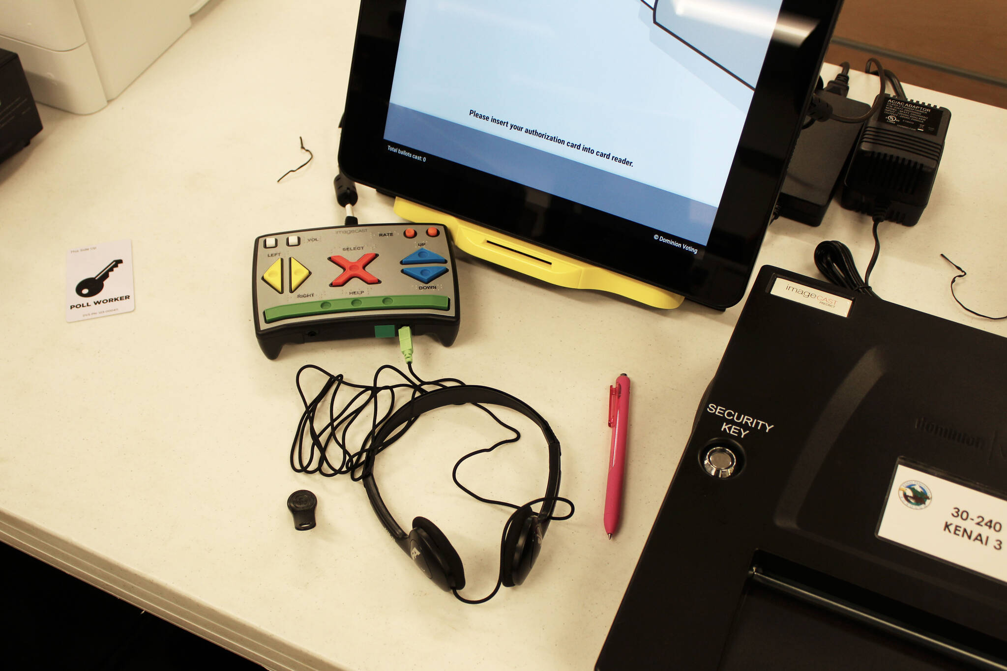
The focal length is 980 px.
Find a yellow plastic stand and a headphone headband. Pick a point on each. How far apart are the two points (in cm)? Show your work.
Yellow plastic stand: pixel (536, 258), depth ≈ 86.9 cm
Headphone headband: pixel (457, 398), depth ≈ 80.3 cm
Difference in the image plane ≈ 13.6 cm
Depth difference = 86.9 - 80.3 = 6.6 cm
Straight-line distance = sqrt(difference in the image plane^2 + depth difference^2) = sqrt(13.6^2 + 6.6^2) = 15.1 cm
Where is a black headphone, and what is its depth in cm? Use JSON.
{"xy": [429, 533], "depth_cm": 69.5}
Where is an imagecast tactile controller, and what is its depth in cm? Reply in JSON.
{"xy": [352, 284], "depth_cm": 83.0}
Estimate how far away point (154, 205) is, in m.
0.929
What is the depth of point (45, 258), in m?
0.877
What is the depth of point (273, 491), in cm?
75.7
